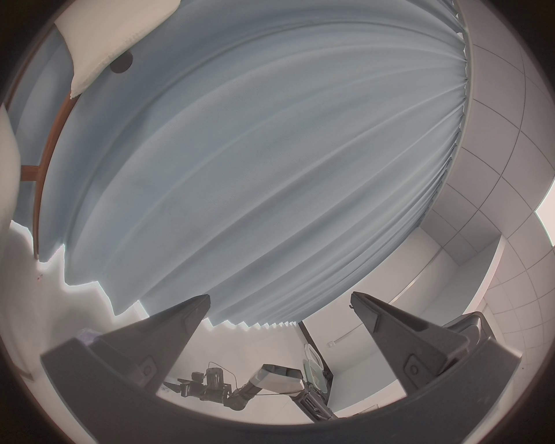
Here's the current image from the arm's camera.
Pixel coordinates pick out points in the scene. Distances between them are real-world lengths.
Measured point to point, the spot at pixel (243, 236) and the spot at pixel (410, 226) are 214.9 cm apart.
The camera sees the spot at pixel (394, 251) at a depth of 207.3 cm.
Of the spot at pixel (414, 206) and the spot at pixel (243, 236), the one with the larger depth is the spot at pixel (414, 206).
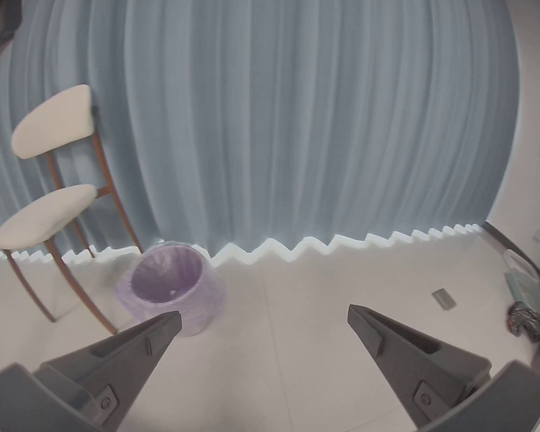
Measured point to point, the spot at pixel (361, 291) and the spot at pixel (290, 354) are 40.5 cm apart.
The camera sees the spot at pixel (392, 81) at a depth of 49.7 cm.
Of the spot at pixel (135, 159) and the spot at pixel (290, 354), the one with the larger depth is the spot at pixel (135, 159).
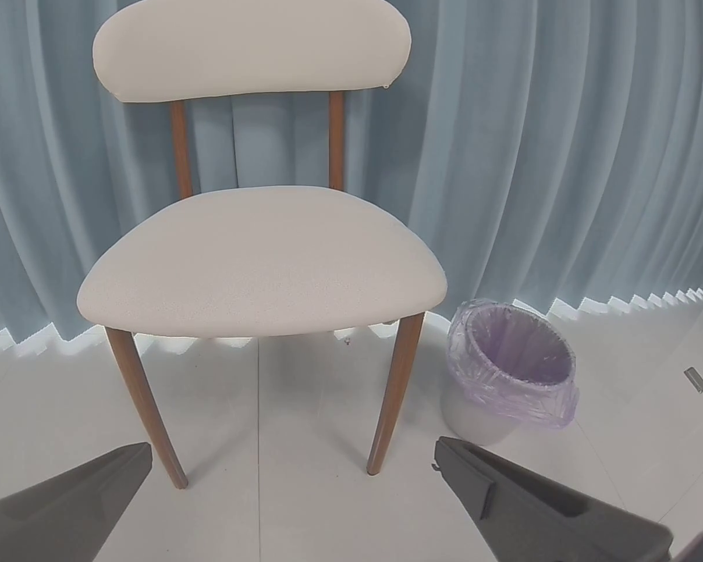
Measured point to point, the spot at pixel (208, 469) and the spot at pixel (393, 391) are 40.7 cm apart.
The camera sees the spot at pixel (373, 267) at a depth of 29.6 cm.
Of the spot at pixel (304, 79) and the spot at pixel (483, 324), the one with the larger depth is the spot at pixel (483, 324).
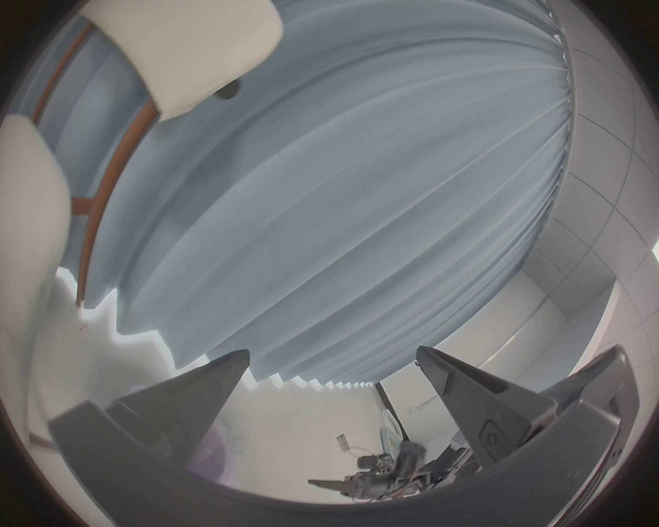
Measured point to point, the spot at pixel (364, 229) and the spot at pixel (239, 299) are 30.4 cm apart.
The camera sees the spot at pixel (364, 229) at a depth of 34.1 cm.
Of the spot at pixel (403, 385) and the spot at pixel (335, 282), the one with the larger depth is the spot at pixel (403, 385).
